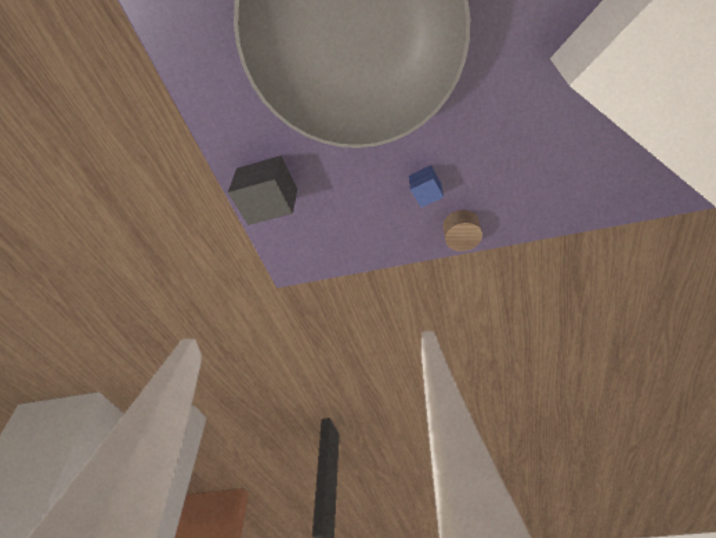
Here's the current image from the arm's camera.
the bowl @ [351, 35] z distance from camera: 15 inches
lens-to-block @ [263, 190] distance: 17 inches
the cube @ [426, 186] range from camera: 18 inches
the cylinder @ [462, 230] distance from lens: 19 inches
